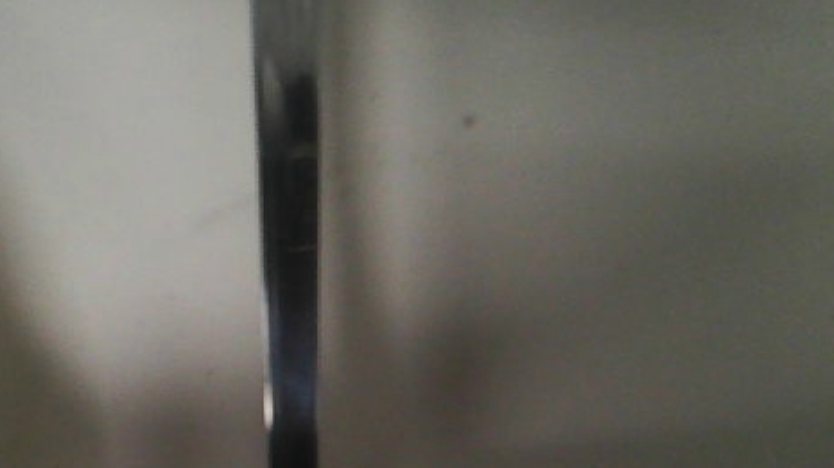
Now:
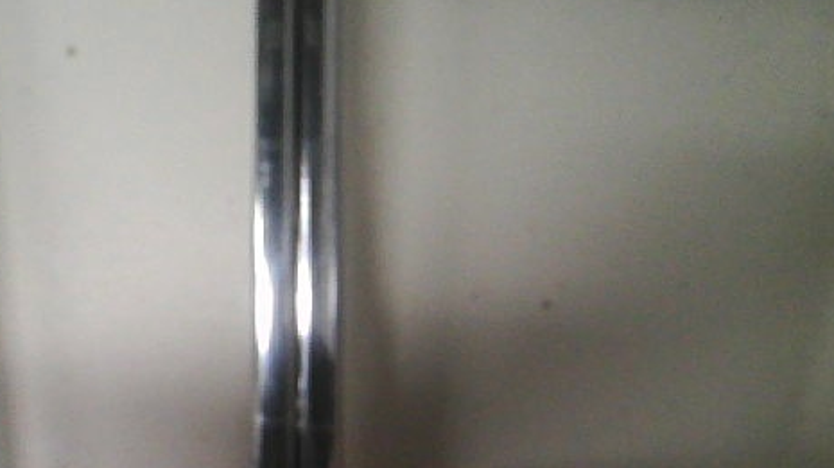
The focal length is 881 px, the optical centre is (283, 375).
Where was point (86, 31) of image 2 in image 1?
[487, 100]
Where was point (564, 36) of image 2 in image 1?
out of view
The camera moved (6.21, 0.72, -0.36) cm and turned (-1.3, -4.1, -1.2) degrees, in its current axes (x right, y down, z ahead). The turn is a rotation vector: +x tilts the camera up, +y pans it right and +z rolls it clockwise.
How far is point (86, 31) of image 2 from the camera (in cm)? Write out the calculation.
Match in image 1: (487, 100)
Lens distortion: small
Without the rotation = (487, 100) rotated by (1.3, 4.1, 1.2) degrees = (563, 77)
Disparity in x = 563 - 86 = 477 px
Pixels from centre = 563 - 283 = 280 px
Depth = (focal length * move right - pixels from centre * move ahead) / disparity = (881 * 6.21 - 280 * (-0.36)) / 477 = (5471.01 - (-100.8)) / 477 = 5571.81 / 477 = 11.7 cm
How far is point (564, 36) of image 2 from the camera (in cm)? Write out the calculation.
Match in image 1: out of view, so can't triangulate
Depth ≈ 10.7 cm
